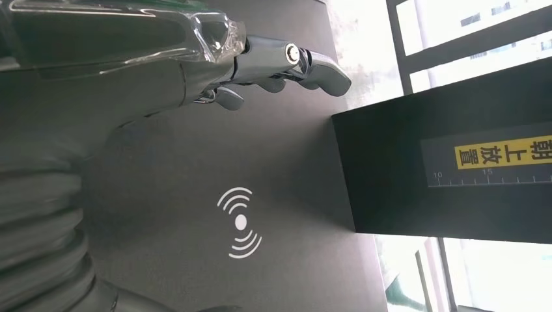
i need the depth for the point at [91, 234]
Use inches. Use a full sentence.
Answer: The depth of the point at [91, 234] is 5.5 in.
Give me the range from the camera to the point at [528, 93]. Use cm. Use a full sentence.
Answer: The depth of the point at [528, 93] is 22.1 cm.
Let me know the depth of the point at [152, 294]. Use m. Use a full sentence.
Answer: The camera sees the point at [152, 294] at a depth of 0.160 m.
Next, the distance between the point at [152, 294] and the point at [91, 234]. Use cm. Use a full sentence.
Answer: Going straight from the point at [152, 294] to the point at [91, 234] covers 5.0 cm.
